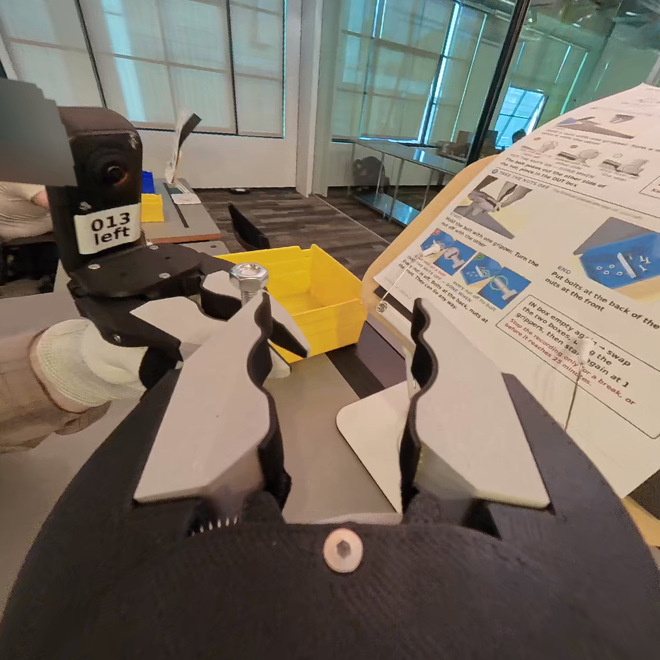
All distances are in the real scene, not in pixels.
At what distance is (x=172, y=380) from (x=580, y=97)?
450.3 centimetres

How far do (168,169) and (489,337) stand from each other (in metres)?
2.510

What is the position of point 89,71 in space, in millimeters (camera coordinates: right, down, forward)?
(-2712, -2923, 3755)

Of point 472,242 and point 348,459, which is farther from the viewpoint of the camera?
point 348,459

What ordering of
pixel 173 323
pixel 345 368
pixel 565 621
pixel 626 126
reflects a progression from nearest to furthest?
pixel 565 621
pixel 173 323
pixel 626 126
pixel 345 368

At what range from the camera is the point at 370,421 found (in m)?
0.433

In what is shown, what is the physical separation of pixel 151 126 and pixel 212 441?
17.925 ft

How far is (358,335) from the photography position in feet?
1.822

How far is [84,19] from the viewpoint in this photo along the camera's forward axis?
353.2 centimetres

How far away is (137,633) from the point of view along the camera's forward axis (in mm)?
43

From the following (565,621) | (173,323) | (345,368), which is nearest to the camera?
(565,621)

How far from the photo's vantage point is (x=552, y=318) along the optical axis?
0.257 metres

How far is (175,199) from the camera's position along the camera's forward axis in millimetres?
2314

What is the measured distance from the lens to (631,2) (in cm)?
260.9

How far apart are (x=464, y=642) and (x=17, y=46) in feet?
18.111

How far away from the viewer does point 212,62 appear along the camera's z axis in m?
4.185

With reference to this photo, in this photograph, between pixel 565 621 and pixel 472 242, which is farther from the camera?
pixel 472 242

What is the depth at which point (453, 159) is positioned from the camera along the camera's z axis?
4.009m

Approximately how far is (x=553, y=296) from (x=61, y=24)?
5.403 metres

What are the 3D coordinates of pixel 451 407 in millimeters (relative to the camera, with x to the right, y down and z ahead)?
(30, 19, 79)

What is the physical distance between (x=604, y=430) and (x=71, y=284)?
35.1cm

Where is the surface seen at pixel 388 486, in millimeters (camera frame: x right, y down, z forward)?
(67, 177, 361)

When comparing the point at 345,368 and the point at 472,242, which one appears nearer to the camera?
the point at 472,242
